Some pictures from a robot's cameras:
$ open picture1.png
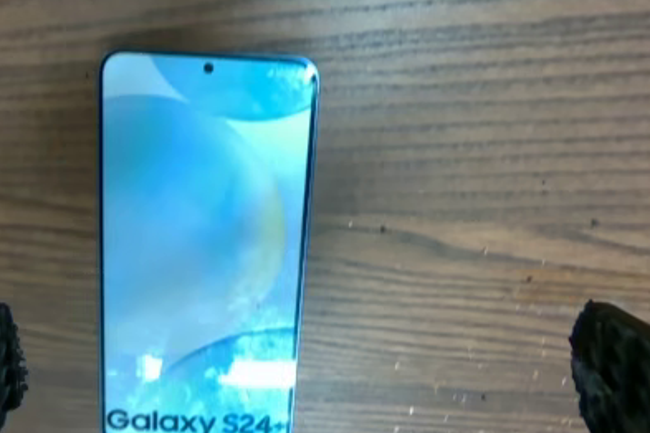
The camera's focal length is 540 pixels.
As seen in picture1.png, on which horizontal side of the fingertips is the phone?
Left.
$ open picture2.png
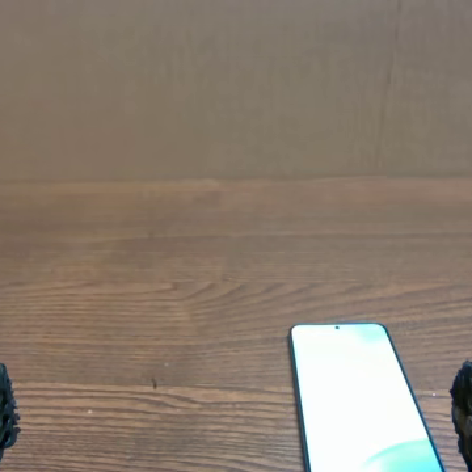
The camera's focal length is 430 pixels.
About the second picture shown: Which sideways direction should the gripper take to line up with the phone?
Right.
